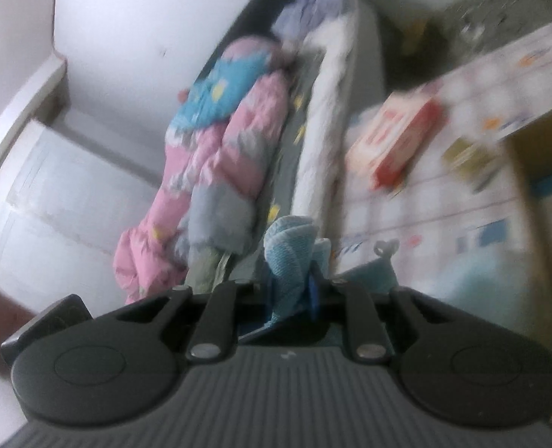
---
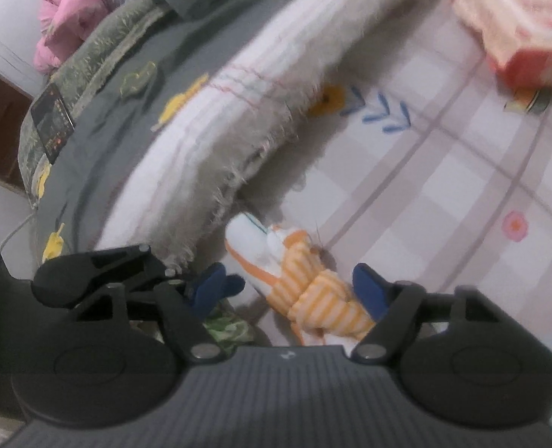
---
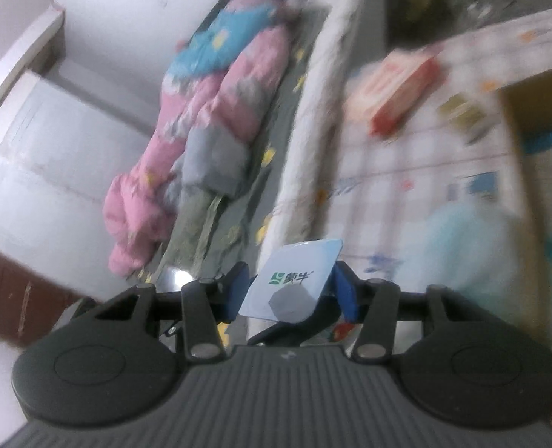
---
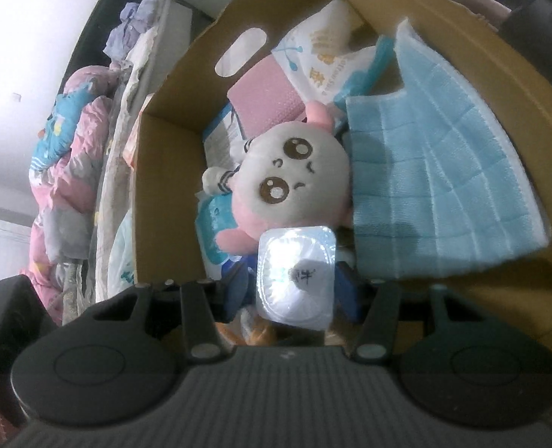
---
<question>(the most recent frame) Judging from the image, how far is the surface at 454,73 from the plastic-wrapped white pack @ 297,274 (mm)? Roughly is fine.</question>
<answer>120 mm</answer>
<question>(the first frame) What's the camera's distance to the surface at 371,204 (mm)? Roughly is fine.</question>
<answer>479 mm</answer>
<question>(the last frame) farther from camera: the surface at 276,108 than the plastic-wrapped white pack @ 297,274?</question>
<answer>yes</answer>
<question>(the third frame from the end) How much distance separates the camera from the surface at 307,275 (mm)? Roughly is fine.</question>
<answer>127 mm</answer>
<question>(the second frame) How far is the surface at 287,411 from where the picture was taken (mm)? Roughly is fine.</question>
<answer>44 mm</answer>
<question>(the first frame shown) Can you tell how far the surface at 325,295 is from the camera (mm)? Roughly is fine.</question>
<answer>90 mm</answer>
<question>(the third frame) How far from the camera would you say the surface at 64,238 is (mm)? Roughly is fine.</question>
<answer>2308 mm</answer>
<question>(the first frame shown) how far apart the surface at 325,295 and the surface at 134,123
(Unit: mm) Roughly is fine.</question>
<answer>3899 mm</answer>
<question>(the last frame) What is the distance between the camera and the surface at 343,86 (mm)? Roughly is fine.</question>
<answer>201 mm</answer>
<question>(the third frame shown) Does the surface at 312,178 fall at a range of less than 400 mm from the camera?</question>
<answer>no</answer>
